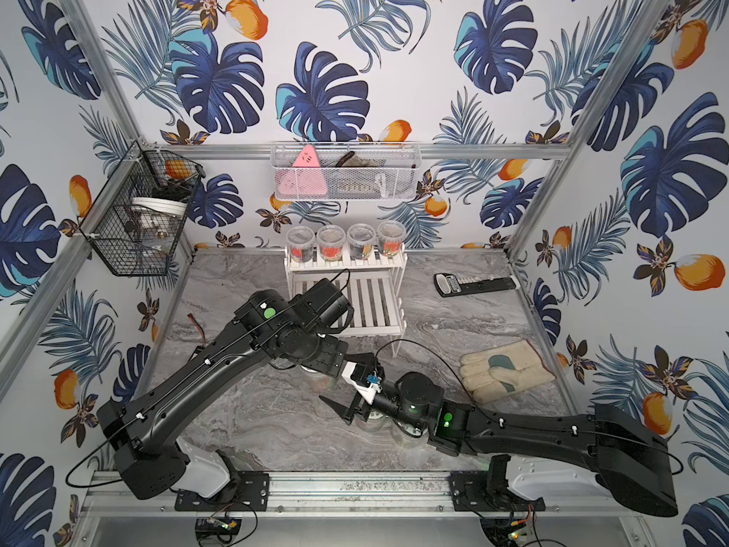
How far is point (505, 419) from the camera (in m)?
0.539
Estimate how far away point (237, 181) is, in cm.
106.2
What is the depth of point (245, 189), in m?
1.086
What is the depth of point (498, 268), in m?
1.194
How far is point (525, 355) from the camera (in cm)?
97.3
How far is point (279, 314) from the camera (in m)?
0.436
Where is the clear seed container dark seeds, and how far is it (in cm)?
(361, 236), 80.9 cm
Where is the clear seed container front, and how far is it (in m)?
(331, 238), 0.794 m
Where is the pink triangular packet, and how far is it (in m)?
(298, 181), 0.893 m
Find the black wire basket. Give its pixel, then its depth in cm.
(132, 229), 94.5 cm
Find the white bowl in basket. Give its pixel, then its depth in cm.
(167, 206), 81.4 cm
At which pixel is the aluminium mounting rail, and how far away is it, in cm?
(292, 492), 77.4 cm
